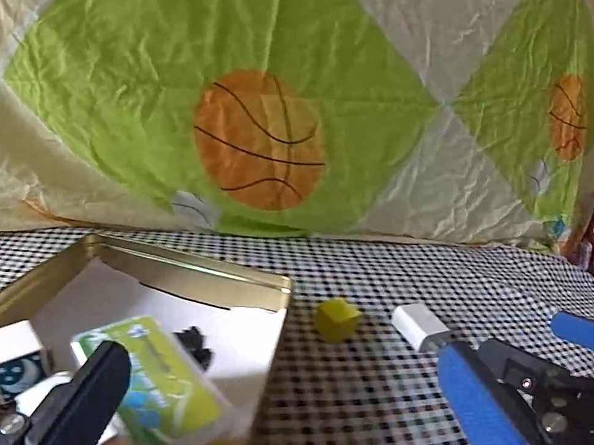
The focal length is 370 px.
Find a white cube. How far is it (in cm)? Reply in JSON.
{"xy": [9, 357], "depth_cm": 15.6}
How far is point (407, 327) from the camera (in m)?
0.32
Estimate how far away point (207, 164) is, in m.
0.40
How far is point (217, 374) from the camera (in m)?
0.24
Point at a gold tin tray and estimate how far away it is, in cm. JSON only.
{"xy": [196, 267], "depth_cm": 30.9}
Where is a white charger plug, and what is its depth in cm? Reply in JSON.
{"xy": [422, 327], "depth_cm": 30.6}
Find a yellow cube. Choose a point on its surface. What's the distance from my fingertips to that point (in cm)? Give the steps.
Where the fingertips would meet: at (281, 334), depth ~ 13.1 cm
Yellow cube: at (338, 317), depth ~ 30.3 cm
Ahead = object depth - fingertip depth = 30.3 - 13.1 = 17.2 cm
Right of the fingertips ~ 4.7 cm
Down from the fingertips ~ 3.2 cm
Distance = sqrt(ahead**2 + right**2 + down**2) = sqrt(17.2**2 + 4.7**2 + 3.2**2) = 18.1 cm
